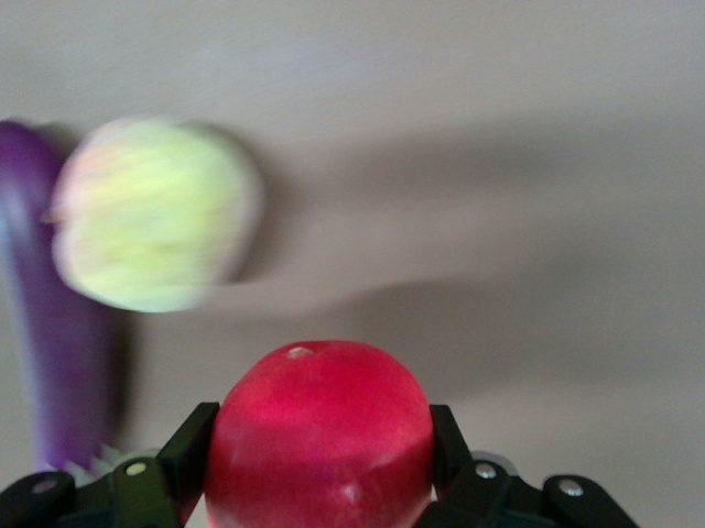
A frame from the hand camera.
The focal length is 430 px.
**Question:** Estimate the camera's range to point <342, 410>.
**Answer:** about 4.5 inches

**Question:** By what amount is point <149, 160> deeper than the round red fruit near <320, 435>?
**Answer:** about 1.4 inches

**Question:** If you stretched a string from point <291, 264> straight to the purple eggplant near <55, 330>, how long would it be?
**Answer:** about 4.3 inches

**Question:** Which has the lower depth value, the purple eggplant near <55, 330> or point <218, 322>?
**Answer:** the purple eggplant near <55, 330>

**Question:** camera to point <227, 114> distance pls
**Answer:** about 7.6 inches

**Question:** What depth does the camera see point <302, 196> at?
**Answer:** about 8.0 inches

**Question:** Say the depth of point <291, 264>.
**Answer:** about 8.4 inches

